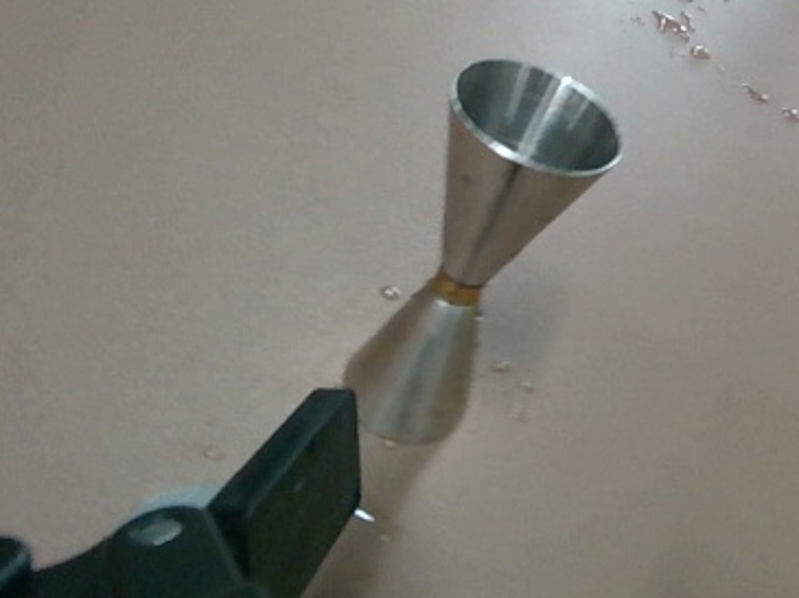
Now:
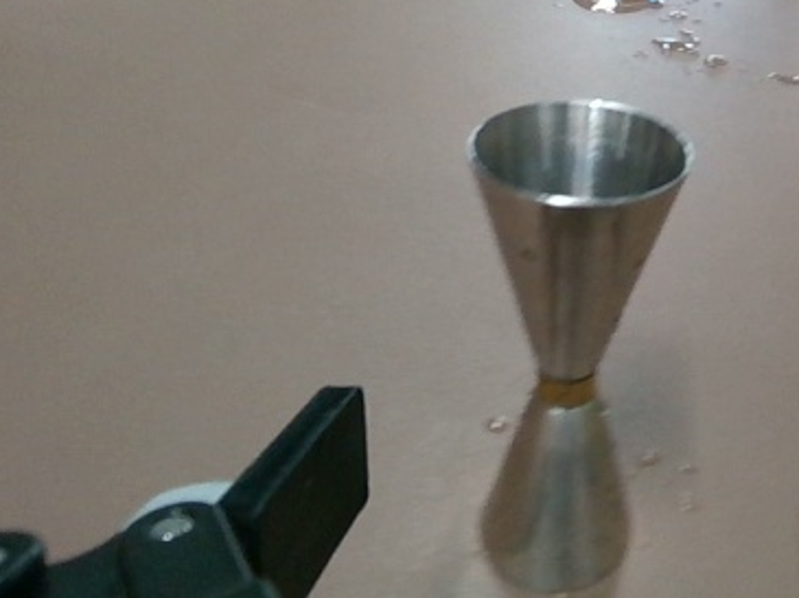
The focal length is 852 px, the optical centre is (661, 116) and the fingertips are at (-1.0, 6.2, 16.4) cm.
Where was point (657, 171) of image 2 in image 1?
[591, 154]
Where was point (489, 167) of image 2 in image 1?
[461, 99]
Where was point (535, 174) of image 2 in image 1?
[496, 116]
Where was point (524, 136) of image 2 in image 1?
[499, 84]
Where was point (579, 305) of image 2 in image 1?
[490, 232]
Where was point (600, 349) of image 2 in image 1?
[495, 270]
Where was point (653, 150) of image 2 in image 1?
[595, 135]
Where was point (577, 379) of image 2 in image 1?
[467, 285]
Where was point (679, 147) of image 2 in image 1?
[616, 143]
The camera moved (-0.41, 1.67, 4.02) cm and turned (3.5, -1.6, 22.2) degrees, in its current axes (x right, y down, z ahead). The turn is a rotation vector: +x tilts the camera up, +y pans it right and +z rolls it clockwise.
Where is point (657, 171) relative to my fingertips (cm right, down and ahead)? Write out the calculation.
Match in image 1: (591, 154)
Lens distortion: small
Without the rotation = (591, 154) rotated by (-3.5, 1.6, -22.2) degrees = (644, 224)
Parallax in y = 224 - 171 = 53 px
Pixels from centre = 224 - 116 = 108 px
Depth = (focal length * move down - pixels from centre * move ahead) / parallax = (852 * 1.67 - 108 * 4.02) / 53 = (1422.84 - 434.16) / 53 = 988.68 / 53 = 18.7 cm
Right of the camera = (x - centre x) * depth / focal length = (657 - 661) * 18.7 / 852 = -0.1 cm
Down from the camera = (y - centre y) * depth / focal length = (171 - 116) * 18.7 / 852 = 1.2 cm
From the fingertips = (right, down, depth) - fingertips = (-0.1, 1.2, 18.7) - (-1.0, 6.2, 16.4) = (0.9, -5.0, 2.3) cm
Between the fingers? no
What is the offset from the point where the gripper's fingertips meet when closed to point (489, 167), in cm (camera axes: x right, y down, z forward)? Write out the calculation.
Match in image 1: (461, 99)
Lens distortion: small
Without the rotation = (461, 99) rotated by (-3.5, 1.6, -22.2) degrees = (503, 222)
Parallax in y = 222 - 167 = 55 px
Pixels from centre = 222 - 116 = 106 px
Depth = (focal length * move down - pixels from centre * move ahead) / parallax = (852 * 1.67 - 106 * 4.02) / 55 = (1422.84 - 426.12) / 55 = 996.72 / 55 = 18.1 cm
Right of the camera = (x - centre x) * depth / focal length = (489 - 661) * 18.1 / 852 = -3.7 cm
Down from the camera = (y - centre y) * depth / focal length = (167 - 116) * 18.1 / 852 = 1.1 cm
From the fingertips = (right, down, depth) - fingertips = (-3.7, 1.1, 18.1) - (-1.0, 6.2, 16.4) = (-2.7, -5.1, 1.7) cm
Between the fingers? no
